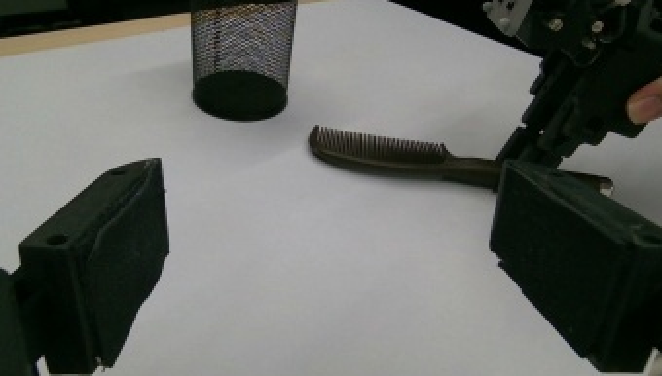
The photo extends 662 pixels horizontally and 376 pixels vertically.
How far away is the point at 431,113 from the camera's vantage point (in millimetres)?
404

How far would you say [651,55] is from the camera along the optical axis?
227mm

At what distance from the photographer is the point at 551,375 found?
211 millimetres

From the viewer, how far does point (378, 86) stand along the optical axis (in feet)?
1.425

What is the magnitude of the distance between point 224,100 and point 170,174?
8.4 centimetres

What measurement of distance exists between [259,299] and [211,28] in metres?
0.197

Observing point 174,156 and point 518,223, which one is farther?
point 174,156

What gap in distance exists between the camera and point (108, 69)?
37.5 cm

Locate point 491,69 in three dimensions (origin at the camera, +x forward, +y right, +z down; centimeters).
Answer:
(52.3, 19.4, -14.4)

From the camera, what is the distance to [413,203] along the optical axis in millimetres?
296

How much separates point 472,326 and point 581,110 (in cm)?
13.6

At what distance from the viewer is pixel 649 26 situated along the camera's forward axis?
22.4 cm

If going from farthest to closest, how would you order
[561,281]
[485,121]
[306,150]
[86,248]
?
[485,121] → [306,150] → [561,281] → [86,248]

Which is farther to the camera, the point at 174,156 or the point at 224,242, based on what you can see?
the point at 174,156

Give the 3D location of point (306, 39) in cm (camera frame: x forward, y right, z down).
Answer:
(50.4, -2.9, -17.8)

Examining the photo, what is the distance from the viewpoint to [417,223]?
11.06 inches

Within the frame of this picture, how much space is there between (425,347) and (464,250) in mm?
79

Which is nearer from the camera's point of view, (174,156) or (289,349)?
(289,349)

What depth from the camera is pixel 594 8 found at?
0.769ft

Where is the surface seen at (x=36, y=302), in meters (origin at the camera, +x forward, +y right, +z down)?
(0.062, -0.045, 0.018)

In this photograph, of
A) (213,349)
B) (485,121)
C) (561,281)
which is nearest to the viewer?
(561,281)

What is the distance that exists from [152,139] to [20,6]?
1.535 metres

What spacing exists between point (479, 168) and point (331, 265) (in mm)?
142
